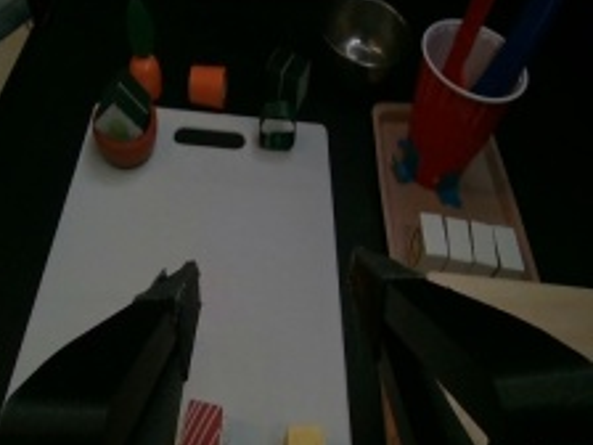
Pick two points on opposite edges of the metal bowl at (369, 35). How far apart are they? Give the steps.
Physical size: about 10.4 cm
Edges: (328, 14), (400, 54)
Apparent size = sqrt((400 - 328)^2 + (54 - 14)^2) = 82 px
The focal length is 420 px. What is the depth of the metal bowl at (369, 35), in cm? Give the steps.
Depth = focal length * physical size / apparent size = 420 * 10.4 / 82 = 53.3 cm
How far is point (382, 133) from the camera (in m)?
0.51
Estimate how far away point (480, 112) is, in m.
0.39
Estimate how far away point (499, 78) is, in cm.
38.5
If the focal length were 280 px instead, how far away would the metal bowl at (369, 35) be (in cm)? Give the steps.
Depth = focal length * physical size / apparent size = 280 * 10.4 / 82 = 35.5 cm
